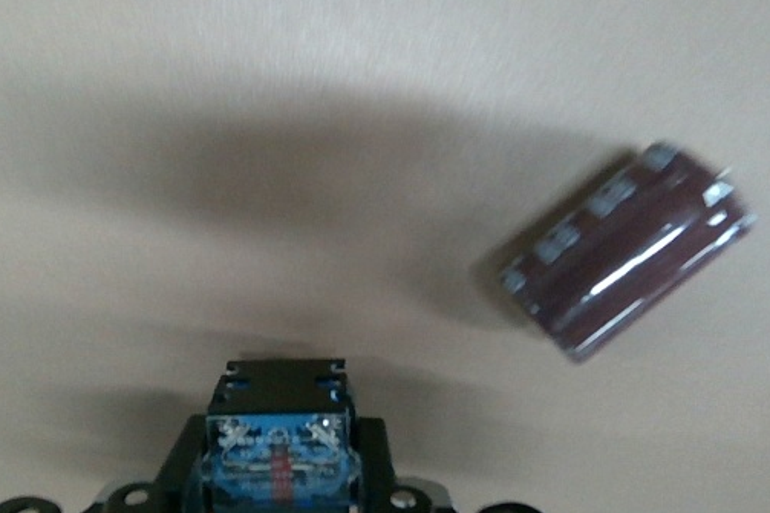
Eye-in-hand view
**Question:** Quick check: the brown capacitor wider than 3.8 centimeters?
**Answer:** No

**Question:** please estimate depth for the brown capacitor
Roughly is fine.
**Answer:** 13 centimeters

